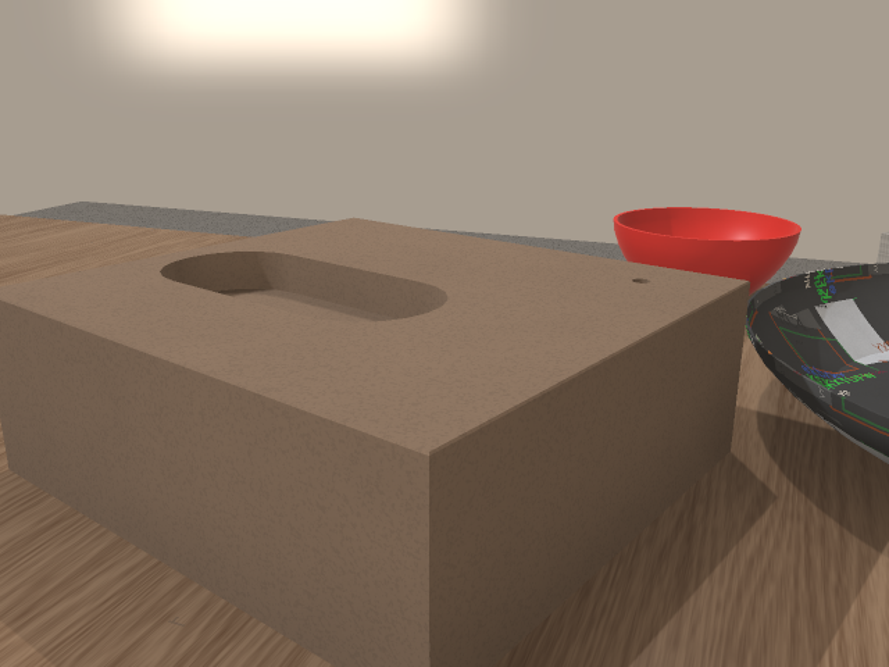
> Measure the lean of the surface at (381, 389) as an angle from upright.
90°
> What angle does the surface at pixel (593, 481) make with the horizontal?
90°
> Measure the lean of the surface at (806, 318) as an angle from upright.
48°
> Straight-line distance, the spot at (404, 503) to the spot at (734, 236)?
39.8 centimetres
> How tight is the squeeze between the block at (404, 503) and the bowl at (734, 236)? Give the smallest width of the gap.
12.9 centimetres
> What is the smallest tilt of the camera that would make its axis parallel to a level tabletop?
18°
